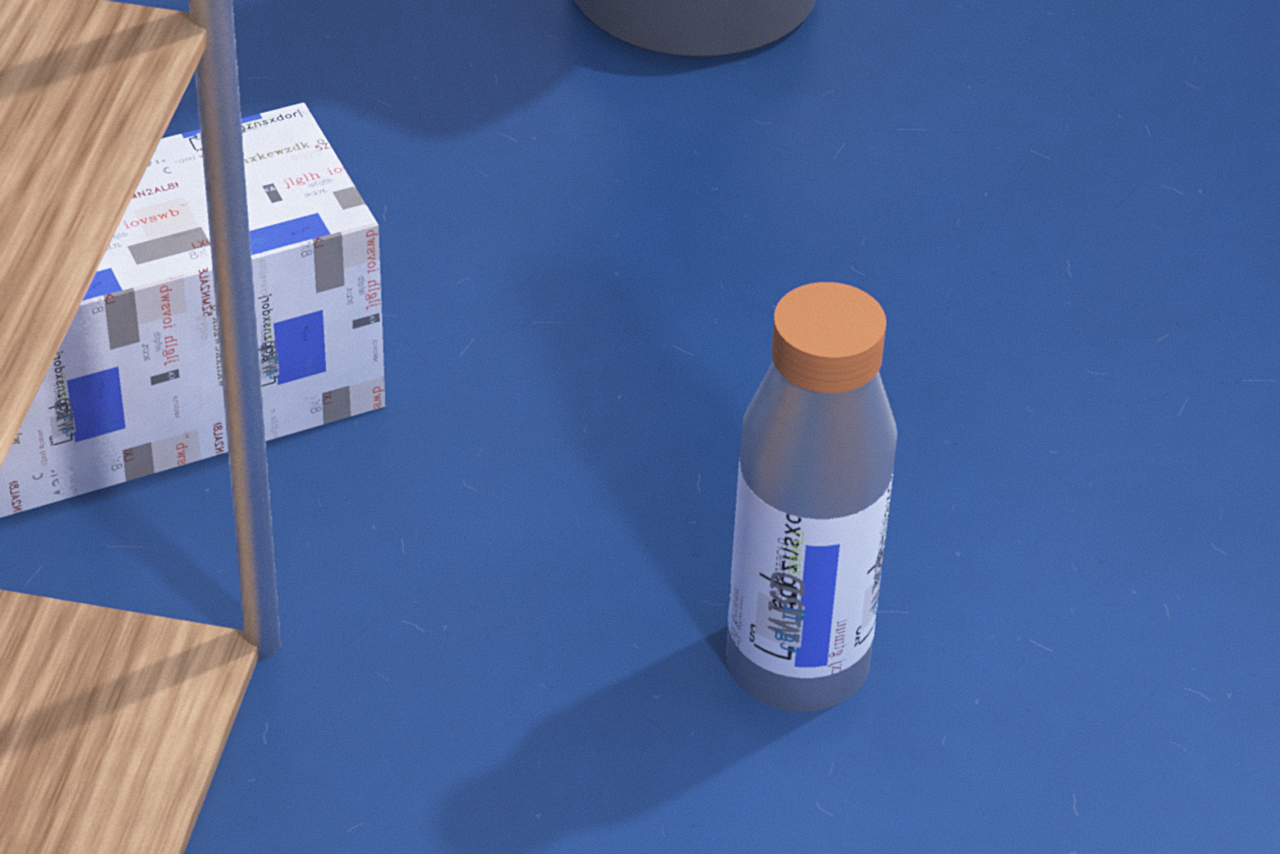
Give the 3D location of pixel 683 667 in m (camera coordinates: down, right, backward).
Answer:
(0.071, 0.013, -0.937)

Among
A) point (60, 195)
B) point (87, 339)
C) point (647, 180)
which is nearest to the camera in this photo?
point (60, 195)

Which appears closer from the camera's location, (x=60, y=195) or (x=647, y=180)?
(x=60, y=195)

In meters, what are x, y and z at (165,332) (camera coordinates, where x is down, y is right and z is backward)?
(-0.028, -0.143, -0.951)

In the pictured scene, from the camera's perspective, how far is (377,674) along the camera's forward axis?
0.932 metres

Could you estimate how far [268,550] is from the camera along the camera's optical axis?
906mm

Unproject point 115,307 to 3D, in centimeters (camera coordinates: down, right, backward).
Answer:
(-3.5, -15.5, -93.6)

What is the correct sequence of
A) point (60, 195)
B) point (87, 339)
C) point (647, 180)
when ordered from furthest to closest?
point (647, 180) > point (87, 339) > point (60, 195)

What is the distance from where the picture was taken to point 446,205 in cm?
108.6

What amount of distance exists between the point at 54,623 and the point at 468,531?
129mm

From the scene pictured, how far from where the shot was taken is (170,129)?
111.1cm

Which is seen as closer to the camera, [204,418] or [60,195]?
[60,195]

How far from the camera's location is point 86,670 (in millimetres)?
923

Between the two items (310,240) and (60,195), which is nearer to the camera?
(60,195)

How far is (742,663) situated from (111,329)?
0.212 meters

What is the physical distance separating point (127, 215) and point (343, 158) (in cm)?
15.6

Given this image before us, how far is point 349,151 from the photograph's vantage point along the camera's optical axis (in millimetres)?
1105

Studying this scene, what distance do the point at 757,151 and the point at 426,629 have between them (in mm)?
252

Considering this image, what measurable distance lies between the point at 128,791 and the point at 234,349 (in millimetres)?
135

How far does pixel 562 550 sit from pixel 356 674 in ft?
0.260

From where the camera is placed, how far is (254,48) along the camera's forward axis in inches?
45.12

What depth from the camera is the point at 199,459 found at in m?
0.993

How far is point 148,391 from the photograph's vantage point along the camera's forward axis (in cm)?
96.4
